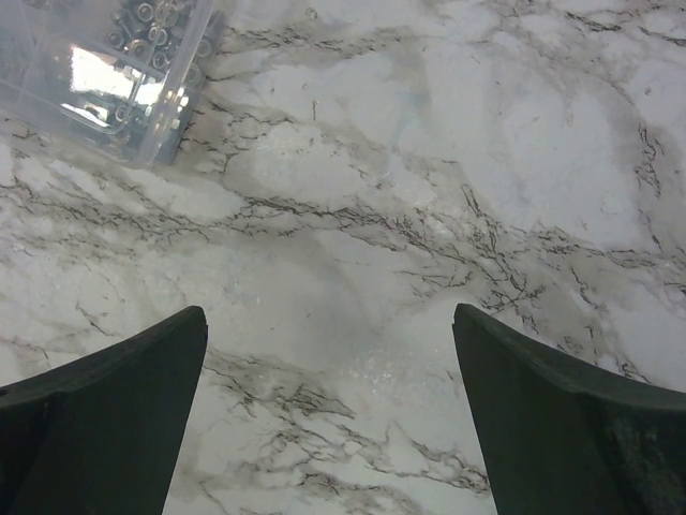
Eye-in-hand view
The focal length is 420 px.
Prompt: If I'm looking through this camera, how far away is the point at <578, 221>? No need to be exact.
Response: About 24 cm

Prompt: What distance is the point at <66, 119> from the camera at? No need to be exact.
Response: About 23 cm

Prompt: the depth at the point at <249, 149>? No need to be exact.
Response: About 24 cm

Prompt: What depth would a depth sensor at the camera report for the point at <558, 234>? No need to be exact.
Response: About 24 cm

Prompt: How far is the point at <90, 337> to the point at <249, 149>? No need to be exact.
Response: About 15 cm

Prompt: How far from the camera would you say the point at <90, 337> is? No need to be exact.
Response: About 26 cm

